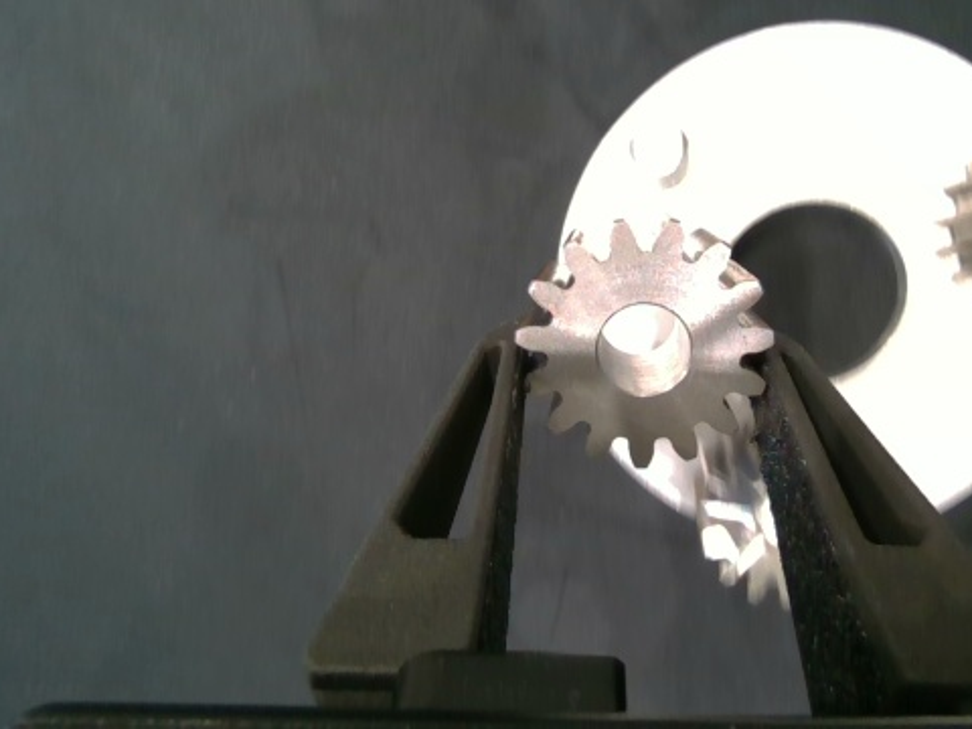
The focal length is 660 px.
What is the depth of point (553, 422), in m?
0.11
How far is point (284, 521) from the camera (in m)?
0.21
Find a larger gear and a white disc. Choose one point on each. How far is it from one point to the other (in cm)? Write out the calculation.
Larger gear: at (646, 341), depth ≈ 11.5 cm
White disc: at (831, 112), depth ≈ 17.3 cm
Offset across the image ≈ 8.3 cm
Depth offset = 17.3 − 11.5 = 5.8 cm
Total distance = √(offset across the image² + depth offset²) = √(8.3² + 5.8²) = 10.1 cm
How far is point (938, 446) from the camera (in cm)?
17.9
